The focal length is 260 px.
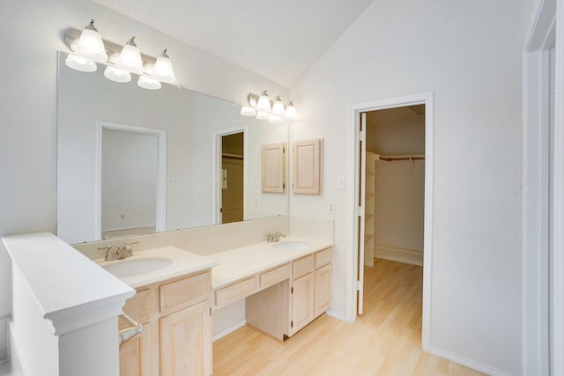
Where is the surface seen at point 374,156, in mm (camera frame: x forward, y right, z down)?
(4219, 1466, -505)

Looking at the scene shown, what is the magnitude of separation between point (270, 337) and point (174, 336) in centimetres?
113

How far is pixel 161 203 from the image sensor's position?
77.4 inches

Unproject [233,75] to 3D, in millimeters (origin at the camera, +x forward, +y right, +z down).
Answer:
(2406, -436, -1024)

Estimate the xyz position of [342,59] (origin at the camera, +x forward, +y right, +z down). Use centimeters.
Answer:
(262, 60, -127)

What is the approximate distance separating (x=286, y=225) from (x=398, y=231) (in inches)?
102

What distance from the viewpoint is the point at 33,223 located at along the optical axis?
1402 mm

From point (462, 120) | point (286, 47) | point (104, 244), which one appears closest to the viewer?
point (104, 244)

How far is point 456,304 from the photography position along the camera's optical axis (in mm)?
2078

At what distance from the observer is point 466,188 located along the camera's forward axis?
2.02 meters

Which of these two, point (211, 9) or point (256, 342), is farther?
point (256, 342)

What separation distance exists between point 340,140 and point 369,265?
2.57 meters

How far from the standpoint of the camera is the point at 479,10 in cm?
196

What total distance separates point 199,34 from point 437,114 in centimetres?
196

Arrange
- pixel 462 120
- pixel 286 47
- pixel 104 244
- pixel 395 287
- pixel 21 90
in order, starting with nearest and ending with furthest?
pixel 21 90, pixel 104 244, pixel 462 120, pixel 286 47, pixel 395 287

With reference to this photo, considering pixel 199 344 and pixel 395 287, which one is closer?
pixel 199 344

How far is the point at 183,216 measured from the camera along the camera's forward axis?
6.78 feet

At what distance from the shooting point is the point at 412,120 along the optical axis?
449 centimetres

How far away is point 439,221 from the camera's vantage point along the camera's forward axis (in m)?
2.14

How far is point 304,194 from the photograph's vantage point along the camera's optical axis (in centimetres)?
288

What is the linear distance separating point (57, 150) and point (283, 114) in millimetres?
1905

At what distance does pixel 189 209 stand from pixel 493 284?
2.34 m

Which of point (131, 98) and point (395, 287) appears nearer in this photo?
point (131, 98)
